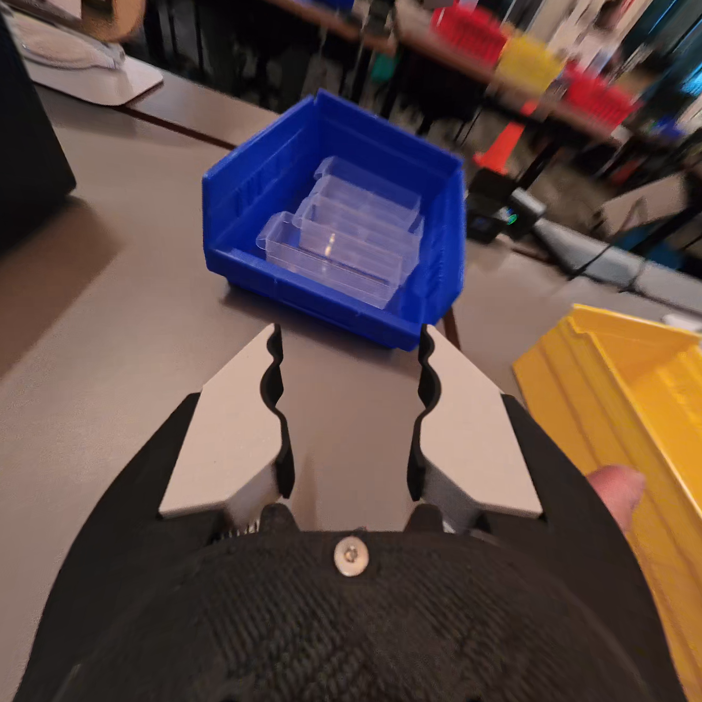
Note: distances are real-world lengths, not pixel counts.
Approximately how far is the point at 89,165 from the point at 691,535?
2.057ft

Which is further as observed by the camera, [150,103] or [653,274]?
[653,274]

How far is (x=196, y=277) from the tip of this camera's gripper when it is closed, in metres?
0.210

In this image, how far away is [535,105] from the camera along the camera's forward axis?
1.392m

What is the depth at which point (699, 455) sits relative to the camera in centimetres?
32.9

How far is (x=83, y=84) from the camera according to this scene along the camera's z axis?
39.3 centimetres

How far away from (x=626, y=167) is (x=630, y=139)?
0.423 metres

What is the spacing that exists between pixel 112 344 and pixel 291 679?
265 mm

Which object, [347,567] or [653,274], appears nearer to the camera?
[347,567]

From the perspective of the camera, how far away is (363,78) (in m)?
1.542

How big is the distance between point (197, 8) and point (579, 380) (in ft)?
7.036

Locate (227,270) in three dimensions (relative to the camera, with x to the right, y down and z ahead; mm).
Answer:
(-108, -70, 257)

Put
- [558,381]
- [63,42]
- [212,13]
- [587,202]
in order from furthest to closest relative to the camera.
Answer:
[587,202]
[212,13]
[63,42]
[558,381]

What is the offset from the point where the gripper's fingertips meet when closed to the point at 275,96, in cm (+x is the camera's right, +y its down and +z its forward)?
(-48.5, -162.9, 174.8)

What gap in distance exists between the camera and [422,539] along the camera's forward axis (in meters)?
0.052

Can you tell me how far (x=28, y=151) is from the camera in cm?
23.2

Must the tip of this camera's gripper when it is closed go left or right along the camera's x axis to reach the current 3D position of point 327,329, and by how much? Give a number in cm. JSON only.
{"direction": "left", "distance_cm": 2.4}

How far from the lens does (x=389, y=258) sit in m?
0.340

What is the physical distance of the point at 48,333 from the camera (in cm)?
21.9

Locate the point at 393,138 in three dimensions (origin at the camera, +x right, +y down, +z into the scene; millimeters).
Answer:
(57, -283, 392)

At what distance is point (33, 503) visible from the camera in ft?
0.547

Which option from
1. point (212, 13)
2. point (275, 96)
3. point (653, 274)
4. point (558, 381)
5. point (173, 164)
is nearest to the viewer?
point (558, 381)

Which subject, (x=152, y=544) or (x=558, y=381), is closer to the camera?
(x=152, y=544)

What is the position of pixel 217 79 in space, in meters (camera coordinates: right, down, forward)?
(-0.712, -1.445, 1.570)

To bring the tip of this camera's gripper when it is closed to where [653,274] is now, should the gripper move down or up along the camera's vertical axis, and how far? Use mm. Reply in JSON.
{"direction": "up", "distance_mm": 172}

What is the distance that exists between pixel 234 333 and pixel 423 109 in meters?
2.323

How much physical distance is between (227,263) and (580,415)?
352 mm
